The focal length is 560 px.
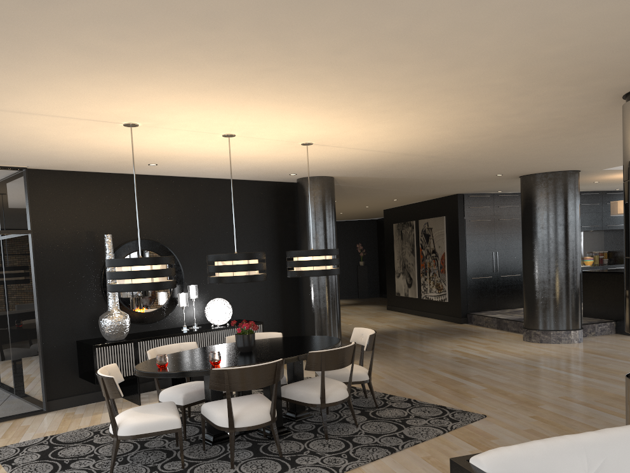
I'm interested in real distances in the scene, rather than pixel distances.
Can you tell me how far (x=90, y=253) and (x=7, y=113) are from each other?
111 inches

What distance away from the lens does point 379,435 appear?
15.6 feet

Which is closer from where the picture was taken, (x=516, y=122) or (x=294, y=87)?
(x=294, y=87)

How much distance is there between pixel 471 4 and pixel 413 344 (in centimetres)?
749

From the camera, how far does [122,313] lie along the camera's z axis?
6350 mm

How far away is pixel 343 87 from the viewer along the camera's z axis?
12.7ft

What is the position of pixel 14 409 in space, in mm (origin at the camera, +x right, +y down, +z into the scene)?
(-3298, 1885, 5982)

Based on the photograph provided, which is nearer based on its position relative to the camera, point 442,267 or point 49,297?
point 49,297

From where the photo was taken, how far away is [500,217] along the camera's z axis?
39.7ft

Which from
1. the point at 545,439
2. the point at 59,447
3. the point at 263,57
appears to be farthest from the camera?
the point at 59,447

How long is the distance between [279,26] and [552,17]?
4.41 feet

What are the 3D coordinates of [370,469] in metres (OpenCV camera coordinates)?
(0.42, 1.75, 4.07)

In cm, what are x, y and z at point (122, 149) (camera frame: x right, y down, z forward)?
(-186, -83, 555)

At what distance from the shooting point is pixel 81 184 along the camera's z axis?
6.64 meters

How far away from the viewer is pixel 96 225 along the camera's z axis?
6711mm

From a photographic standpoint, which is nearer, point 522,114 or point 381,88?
point 381,88

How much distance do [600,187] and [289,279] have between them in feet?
24.7

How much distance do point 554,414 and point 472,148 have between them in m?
3.01

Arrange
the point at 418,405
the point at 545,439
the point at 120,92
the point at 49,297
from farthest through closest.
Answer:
the point at 49,297
the point at 418,405
the point at 120,92
the point at 545,439

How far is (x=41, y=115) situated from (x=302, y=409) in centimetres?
341

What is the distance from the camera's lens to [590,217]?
12802 mm

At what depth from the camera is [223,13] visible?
2.64 metres

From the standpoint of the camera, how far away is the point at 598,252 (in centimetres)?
1351
